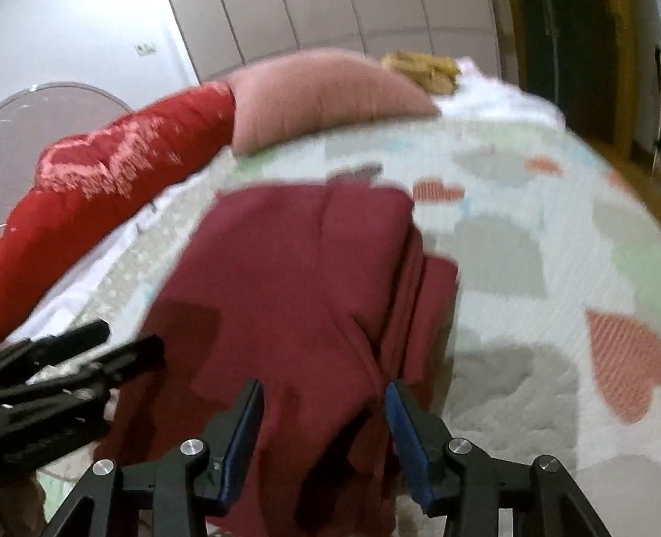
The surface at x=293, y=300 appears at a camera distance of 160 mm.
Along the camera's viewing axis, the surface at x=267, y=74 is 551 mm out.
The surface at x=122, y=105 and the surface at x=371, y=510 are 2016 mm apart.
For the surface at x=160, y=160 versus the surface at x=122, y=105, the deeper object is the surface at x=122, y=105.
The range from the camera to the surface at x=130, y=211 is 506 mm.
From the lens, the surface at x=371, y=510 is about 99 mm away.
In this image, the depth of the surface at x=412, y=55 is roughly 754 mm.
